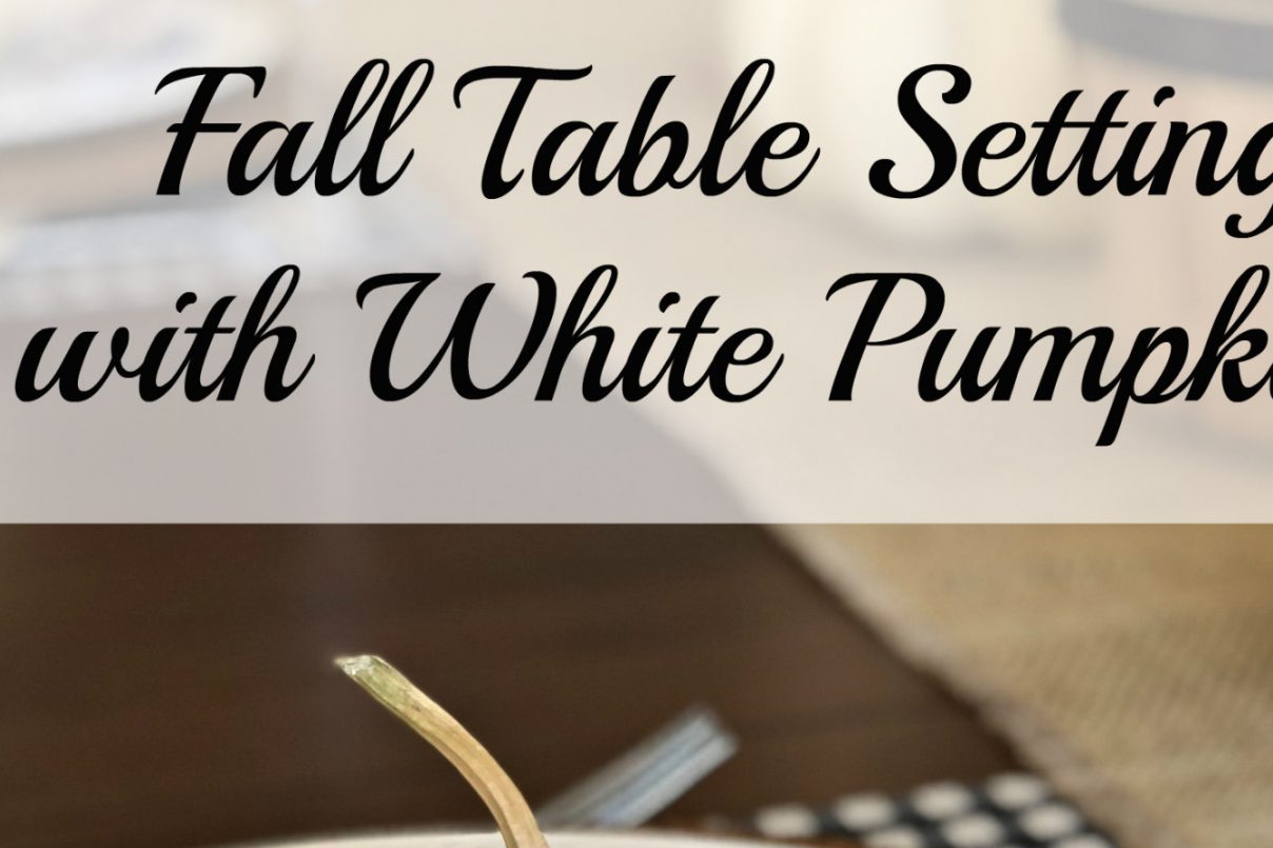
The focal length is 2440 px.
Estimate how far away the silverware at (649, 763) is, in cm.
71.1
